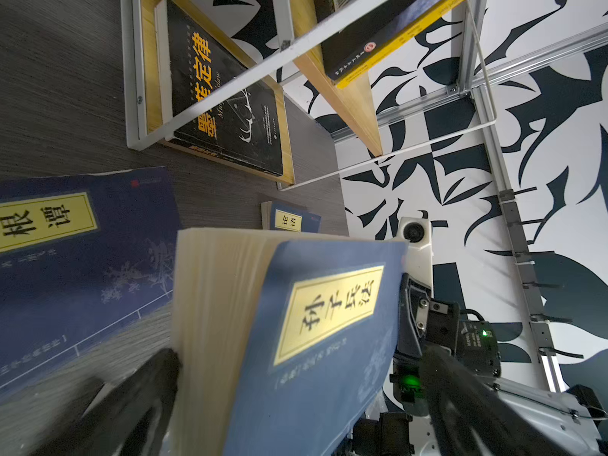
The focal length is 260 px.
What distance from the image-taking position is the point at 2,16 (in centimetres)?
18.7

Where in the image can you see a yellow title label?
[331,308]

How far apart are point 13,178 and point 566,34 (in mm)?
1049

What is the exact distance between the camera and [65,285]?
0.192 m

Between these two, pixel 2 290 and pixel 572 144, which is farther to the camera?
pixel 572 144

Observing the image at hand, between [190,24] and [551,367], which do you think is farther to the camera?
[551,367]

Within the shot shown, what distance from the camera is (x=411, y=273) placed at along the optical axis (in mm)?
288

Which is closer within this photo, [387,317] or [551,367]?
[387,317]

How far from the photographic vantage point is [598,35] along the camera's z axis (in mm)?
617

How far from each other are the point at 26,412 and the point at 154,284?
11.0 cm

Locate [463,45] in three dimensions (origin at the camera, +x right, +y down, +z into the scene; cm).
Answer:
(38.2, -41.3, 60.7)

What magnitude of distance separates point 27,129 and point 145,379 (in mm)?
235

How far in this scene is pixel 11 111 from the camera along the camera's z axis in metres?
0.185

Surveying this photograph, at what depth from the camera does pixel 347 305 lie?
0.129m

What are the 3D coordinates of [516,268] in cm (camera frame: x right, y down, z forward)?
(57.5, 10.1, 71.1)

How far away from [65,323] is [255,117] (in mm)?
314

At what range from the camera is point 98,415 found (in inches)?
2.46

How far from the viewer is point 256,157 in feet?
1.217
